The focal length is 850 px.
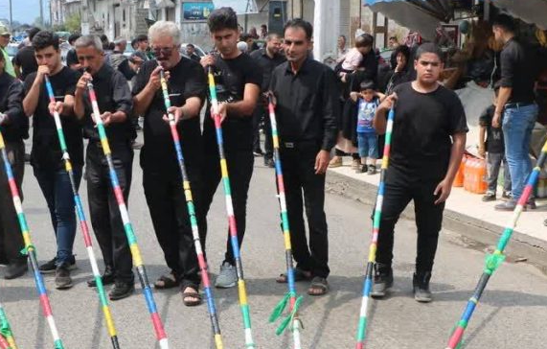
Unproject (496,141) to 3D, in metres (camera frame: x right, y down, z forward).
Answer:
(2.36, -0.35, 9.33)

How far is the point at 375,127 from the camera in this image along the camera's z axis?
6.44 meters

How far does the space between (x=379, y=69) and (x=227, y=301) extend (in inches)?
233

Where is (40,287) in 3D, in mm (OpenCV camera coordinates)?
(-1321, 639, 4726)

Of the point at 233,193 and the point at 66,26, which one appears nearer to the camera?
the point at 233,193

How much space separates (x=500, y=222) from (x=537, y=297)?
1.93 m

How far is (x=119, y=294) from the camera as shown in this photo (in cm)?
623

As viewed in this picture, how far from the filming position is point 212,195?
6630mm

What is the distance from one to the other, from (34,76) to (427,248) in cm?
334

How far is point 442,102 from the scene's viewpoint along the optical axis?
20.2 ft

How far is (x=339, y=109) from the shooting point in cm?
653

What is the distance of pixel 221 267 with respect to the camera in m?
6.66

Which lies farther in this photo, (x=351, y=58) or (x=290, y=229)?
(x=351, y=58)

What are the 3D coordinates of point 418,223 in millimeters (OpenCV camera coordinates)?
(1072, 370, 6453)

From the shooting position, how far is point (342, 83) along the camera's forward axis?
1151 centimetres

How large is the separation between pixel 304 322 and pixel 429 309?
3.17 ft

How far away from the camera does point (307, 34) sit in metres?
6.31

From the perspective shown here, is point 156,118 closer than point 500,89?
Yes

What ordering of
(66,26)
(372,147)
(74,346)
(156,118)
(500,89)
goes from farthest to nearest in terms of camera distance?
(66,26) > (372,147) > (500,89) > (156,118) > (74,346)

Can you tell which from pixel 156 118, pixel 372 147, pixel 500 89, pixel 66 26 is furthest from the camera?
pixel 66 26

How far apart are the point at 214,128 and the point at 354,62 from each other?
5.27m

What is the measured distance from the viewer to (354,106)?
11.5m

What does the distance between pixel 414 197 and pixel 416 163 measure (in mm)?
278
